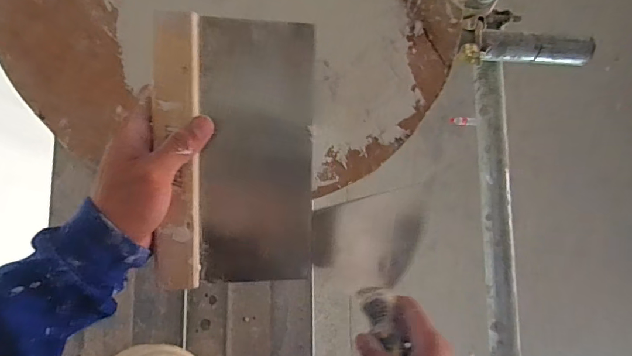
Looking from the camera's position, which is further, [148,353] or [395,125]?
[395,125]

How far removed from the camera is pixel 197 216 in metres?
0.305

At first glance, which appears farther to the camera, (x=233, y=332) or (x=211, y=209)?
(x=233, y=332)

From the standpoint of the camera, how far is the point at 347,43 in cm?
53.9

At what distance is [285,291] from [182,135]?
0.284 metres

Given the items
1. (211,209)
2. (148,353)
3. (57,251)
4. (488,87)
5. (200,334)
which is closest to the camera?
(57,251)

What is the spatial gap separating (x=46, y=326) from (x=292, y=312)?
295 mm

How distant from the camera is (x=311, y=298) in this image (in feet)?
1.664

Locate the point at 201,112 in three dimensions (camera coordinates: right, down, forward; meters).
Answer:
(-0.084, -0.048, 0.300)

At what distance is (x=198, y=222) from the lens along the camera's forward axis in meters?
0.306

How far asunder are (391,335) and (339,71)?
0.326 metres

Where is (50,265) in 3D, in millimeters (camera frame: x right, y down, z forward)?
(-162, 53, 249)

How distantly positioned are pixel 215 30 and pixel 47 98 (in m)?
0.294

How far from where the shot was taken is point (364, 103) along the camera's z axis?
530mm

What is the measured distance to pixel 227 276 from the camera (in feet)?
1.047

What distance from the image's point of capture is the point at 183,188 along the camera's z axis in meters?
0.298

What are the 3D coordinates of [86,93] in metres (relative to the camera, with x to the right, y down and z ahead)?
(-0.266, -0.098, 0.473)

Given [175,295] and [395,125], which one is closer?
[175,295]

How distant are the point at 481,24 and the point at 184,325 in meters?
0.585

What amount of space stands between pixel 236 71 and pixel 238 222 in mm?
114

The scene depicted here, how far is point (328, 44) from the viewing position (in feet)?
1.746

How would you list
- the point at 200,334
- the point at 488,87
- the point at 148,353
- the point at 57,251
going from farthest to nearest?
the point at 488,87 → the point at 200,334 → the point at 148,353 → the point at 57,251

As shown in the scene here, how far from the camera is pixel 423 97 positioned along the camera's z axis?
540 mm
